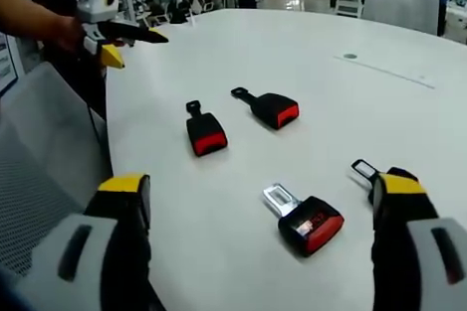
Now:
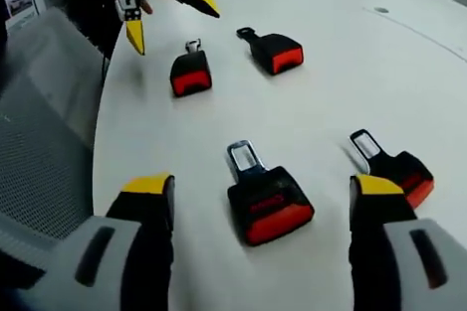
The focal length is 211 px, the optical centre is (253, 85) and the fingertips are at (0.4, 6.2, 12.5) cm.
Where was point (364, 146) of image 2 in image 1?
[364, 171]
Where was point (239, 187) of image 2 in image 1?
[285, 217]
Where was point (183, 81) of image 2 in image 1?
[203, 143]
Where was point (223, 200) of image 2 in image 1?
[274, 231]
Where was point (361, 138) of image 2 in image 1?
[360, 165]
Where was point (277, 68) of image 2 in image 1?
[280, 123]
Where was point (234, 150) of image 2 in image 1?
[268, 192]
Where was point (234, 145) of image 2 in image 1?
[267, 188]
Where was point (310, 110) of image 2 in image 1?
[315, 153]
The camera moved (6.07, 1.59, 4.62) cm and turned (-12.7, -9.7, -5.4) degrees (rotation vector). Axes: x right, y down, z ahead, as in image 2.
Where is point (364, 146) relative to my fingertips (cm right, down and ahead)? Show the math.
Same point in image 1: (364, 171)
Lens distortion: too large to triangulate
Estimated depth ~ 15.2 cm
Right of the camera ~ 9.3 cm
Down from the camera ~ 5.1 cm
Offset = (right, down, depth) - fingertips = (9.3, 5.1, 15.2) - (0.4, 6.2, 12.5) = (8.9, -1.1, 2.7) cm
Is that point where the fingertips would close? no
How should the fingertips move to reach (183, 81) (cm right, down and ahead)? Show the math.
Same point in image 1: (203, 143)
Lens distortion: small
Corrected for the turn = (203, 143) rotated by (12.7, 9.7, 5.4) degrees = (238, 91)
Parallax in x = 238 - 183 = 55 px
Pixels from centre = 238 - 253 = -15 px
Depth = (focal length * move right - pixels from centre * move ahead) / parallax = (211 * 6.07 - (-15) * 4.62) / 55 = (1280.77 - (-69.3)) / 55 = 1350.07 / 55 = 24.5 cm
Right of the camera ~ -8.4 cm
Down from the camera ~ -0.4 cm
Offset = (right, down, depth) - fingertips = (-8.4, -0.4, 24.5) - (0.4, 6.2, 12.5) = (-8.8, -6.6, 12.0) cm
Is that point where the fingertips would close? no
